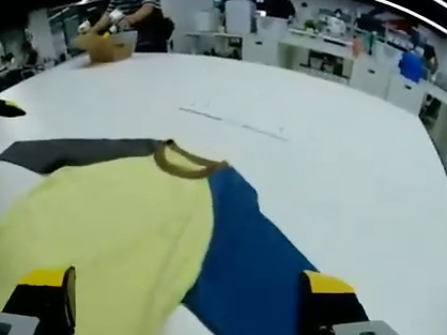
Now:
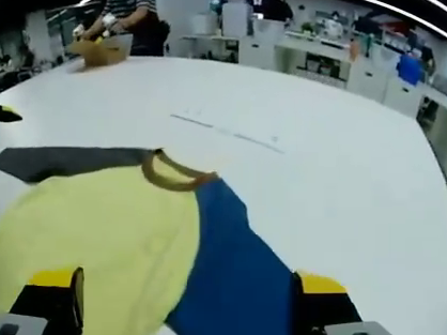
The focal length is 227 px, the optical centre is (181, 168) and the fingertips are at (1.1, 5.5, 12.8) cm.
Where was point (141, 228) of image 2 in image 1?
[153, 215]
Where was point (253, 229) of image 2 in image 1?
[264, 214]
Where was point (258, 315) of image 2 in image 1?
[272, 295]
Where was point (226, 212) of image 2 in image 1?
[237, 199]
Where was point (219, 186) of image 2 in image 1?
[230, 174]
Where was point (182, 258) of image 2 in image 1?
[196, 243]
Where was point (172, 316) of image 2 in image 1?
[189, 296]
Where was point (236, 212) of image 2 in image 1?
[247, 198]
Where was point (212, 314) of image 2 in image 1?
[227, 294]
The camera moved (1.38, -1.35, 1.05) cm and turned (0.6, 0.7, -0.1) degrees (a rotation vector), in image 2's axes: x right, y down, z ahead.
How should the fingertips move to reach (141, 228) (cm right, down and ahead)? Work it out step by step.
In image 1: (153, 215)
Lens distortion: too large to triangulate
Estimated depth ≈ 28.2 cm
Right of the camera ≈ -5.2 cm
Down from the camera ≈ 7.8 cm
From the fingertips = (right, down, depth) - fingertips = (-5.2, 7.8, 28.2) - (1.1, 5.5, 12.8) = (-6.3, 2.3, 15.4) cm
If I closed now, would that point be between the fingertips? no
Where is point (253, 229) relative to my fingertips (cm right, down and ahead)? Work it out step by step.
In image 1: (264, 214)
Lens distortion: too large to triangulate
Estimated depth ≈ 27.2 cm
Right of the camera ≈ 9.1 cm
Down from the camera ≈ 7.9 cm
From the fingertips = (right, down, depth) - fingertips = (9.1, 7.9, 27.2) - (1.1, 5.5, 12.8) = (8.0, 2.4, 14.4) cm
If I closed now, would that point be between the fingertips? no
